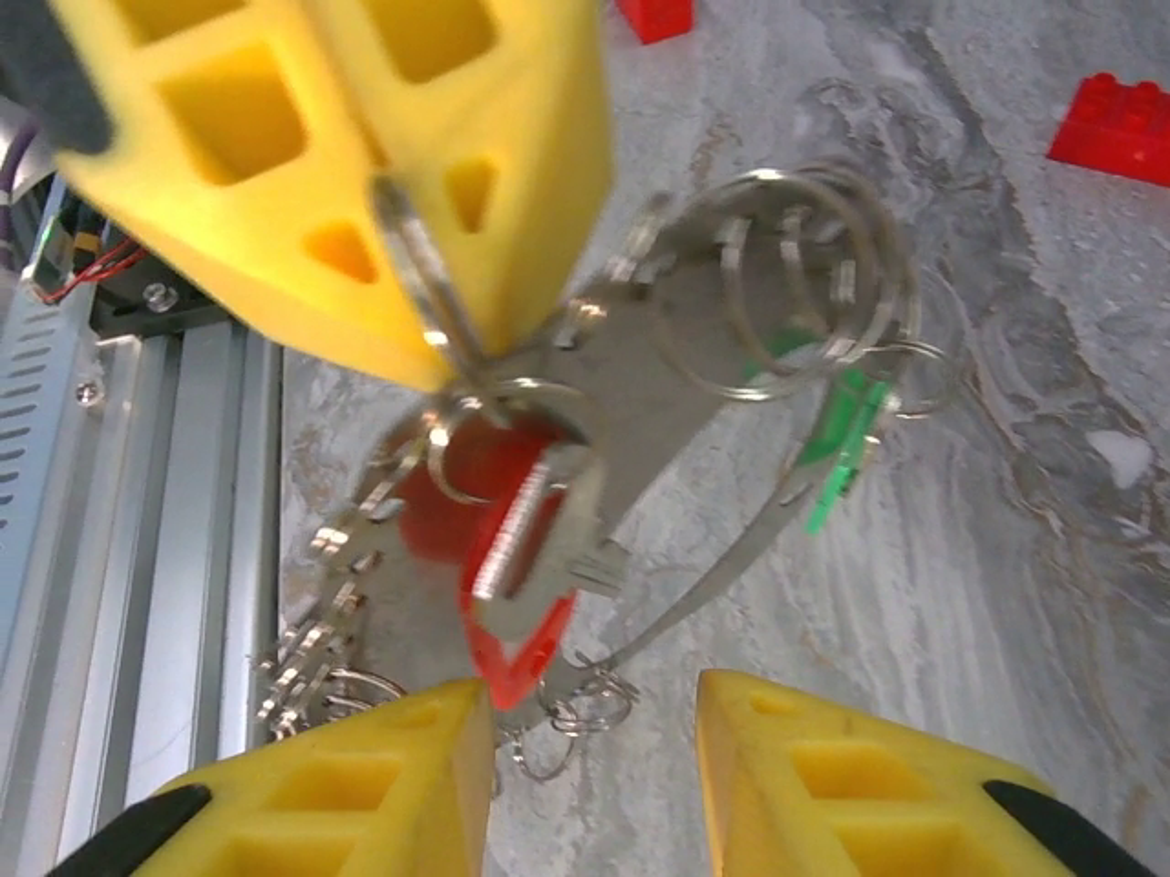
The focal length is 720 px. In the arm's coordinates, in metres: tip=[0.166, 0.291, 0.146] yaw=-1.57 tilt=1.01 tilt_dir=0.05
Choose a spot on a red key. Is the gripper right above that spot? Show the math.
Red key: at (496, 558)
Spot straight below the gripper: (634, 808)
Gap right in the picture ≈ -0.008 m
Gap up in the picture ≈ 0.011 m
Picture right, in the arm's axes = (cos(yaw), sin(yaw)) = (cos(-1.57), sin(-1.57)) = (0.001, -1.000)
Picture up, in the arm's axes = (-sin(yaw), cos(yaw)) = (1.000, 0.001)
Move = gap right × picture right + gap up × picture up = -0.008 × (0.001, -1.000) + 0.011 × (1.000, 0.001) = (0.011, 0.008) m
Goal = tip + move = (0.166, 0.291) + (0.011, 0.008) = (0.177, 0.299) m
Length of the move = √(0.011² + 0.008²) = 0.014 m
Lined up (within 0.02 m)? 0.014 < 0.02, so yes
